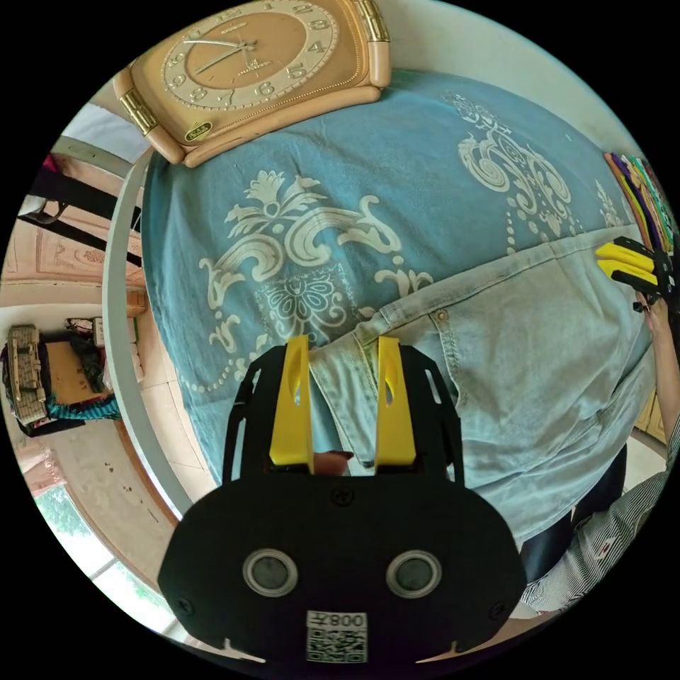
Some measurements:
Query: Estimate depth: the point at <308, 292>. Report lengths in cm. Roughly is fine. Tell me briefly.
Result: The camera is separated from the point at <308, 292> by 25 cm.
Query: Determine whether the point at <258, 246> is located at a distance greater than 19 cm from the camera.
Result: Yes
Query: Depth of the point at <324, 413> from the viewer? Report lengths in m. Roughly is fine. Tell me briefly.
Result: The camera is separated from the point at <324, 413> by 0.25 m.
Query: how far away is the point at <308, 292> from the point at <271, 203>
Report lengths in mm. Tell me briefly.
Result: Going straight from the point at <271, 203> to the point at <308, 292> covers 155 mm.
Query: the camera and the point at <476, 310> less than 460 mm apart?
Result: Yes
